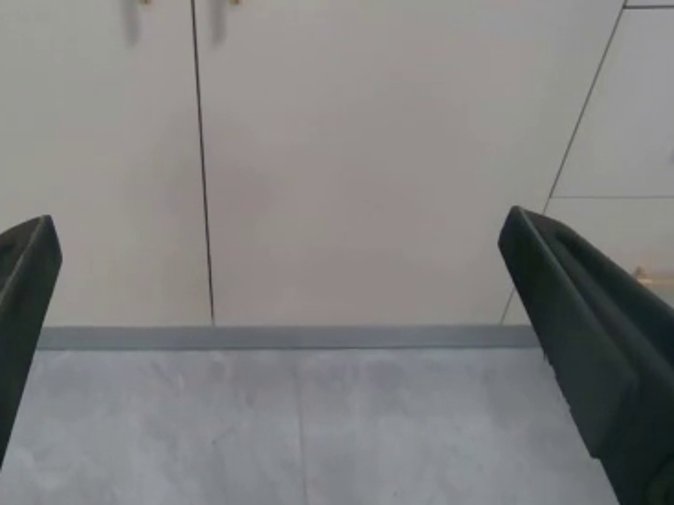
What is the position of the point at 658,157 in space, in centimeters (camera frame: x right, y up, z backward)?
(37.3, 11.2, -76.0)

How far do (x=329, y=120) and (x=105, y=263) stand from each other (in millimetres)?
344

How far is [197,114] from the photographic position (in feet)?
2.056

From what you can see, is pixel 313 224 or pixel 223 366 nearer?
pixel 313 224

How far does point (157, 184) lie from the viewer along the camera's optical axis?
676 millimetres

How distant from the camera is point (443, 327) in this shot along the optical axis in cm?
93.3

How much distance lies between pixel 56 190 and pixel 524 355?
2.503 ft

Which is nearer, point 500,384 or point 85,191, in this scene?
point 85,191

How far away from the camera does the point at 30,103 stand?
583 millimetres

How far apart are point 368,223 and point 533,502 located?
0.445 meters

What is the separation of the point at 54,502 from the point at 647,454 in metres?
0.837

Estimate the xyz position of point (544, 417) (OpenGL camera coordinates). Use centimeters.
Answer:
(30.5, -24.7, -93.6)

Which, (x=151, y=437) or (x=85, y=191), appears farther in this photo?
(x=151, y=437)

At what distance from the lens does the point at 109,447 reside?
81.1cm

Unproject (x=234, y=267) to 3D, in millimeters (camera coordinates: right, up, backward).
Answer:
(-138, -20, -782)

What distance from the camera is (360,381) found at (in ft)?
3.105

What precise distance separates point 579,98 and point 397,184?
21.0cm

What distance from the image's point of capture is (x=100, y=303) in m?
0.787

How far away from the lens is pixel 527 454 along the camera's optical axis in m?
0.892

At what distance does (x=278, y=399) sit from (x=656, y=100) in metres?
0.619

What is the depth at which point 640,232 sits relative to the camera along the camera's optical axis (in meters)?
0.840
